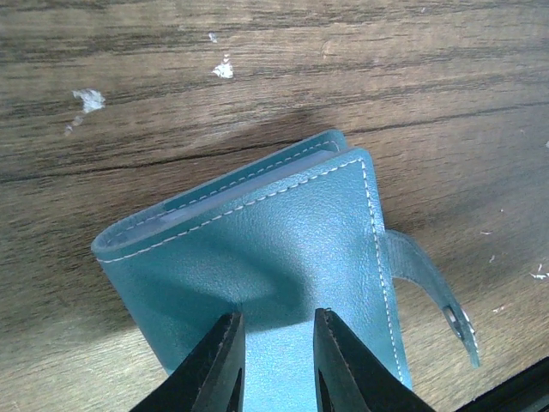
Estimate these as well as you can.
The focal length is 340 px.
How far does the camera sit from the holder at (274, 249), in millimetres?
90

Looking at this photo, is pixel (39, 195) or pixel (287, 387) farther from where the picture was taken?
pixel (287, 387)

Pixel (287, 387) to the holder at (274, 249), how far, in millimetres?
50

